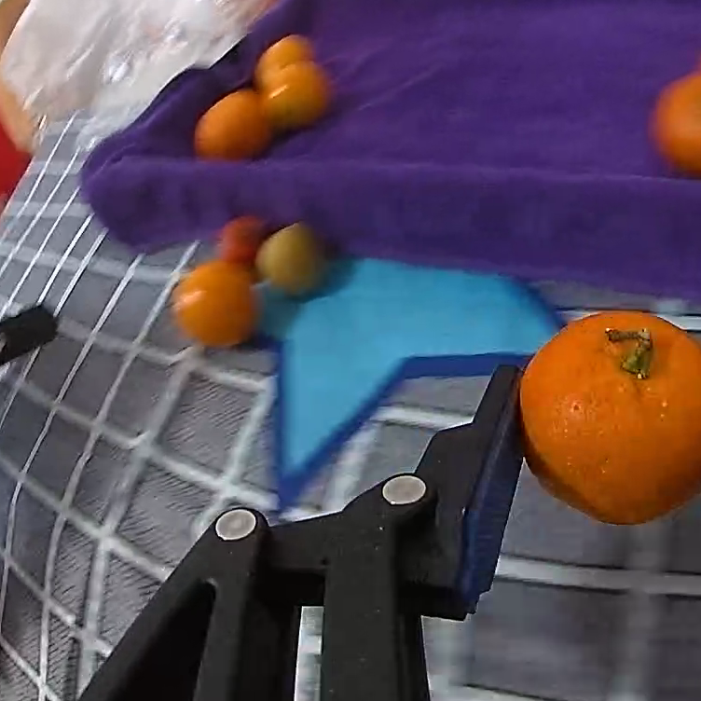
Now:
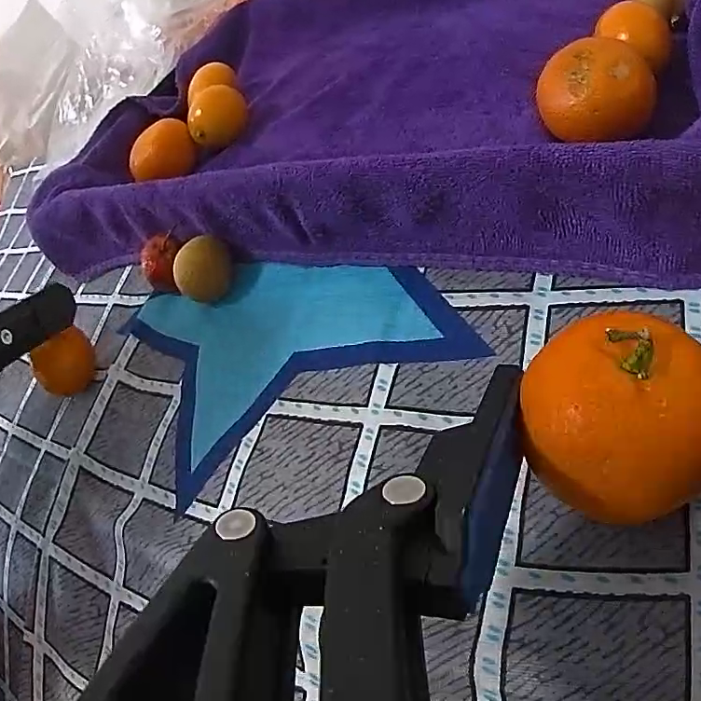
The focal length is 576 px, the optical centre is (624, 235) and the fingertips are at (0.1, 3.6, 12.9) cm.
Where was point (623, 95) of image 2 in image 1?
out of view
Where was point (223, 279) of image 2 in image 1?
[315, 273]
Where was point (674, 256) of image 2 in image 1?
out of view
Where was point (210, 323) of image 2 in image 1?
[303, 318]
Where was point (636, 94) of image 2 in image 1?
out of view
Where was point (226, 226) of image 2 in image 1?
[324, 219]
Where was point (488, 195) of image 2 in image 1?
[611, 219]
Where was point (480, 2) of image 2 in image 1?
[577, 10]
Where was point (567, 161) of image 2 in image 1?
[695, 197]
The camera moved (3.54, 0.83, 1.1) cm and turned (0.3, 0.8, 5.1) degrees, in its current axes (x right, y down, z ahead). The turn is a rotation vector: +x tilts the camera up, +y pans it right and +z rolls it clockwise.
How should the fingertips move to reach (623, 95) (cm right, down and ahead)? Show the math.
Match in image 1: out of view, so can't triangulate
Depth ≈ 18.0 cm
Right of the camera = (x - centre x) * depth / focal length = (623 - 624) * 18.0 / 576 = 0.0 cm
Down from the camera = (y - centre y) * depth / focal length = (95 - 235) * 18.0 / 576 = -4.4 cm
From the fingertips = (right, down, depth) - fingertips = (0.0, -4.4, 18.0) - (0.1, 3.6, 12.9) = (-0.1, -8.0, 5.1) cm
Between the fingers? no
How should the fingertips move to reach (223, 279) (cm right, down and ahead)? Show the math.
Match in image 1: (315, 273)
Lens distortion: too large to triangulate
Depth ≈ 17.4 cm
Right of the camera ≈ -14.8 cm
Down from the camera ≈ 1.6 cm
From the fingertips = (right, down, depth) - fingertips = (-14.8, 1.6, 17.4) - (0.1, 3.6, 12.9) = (-14.9, -2.0, 4.5) cm
Between the fingers? no
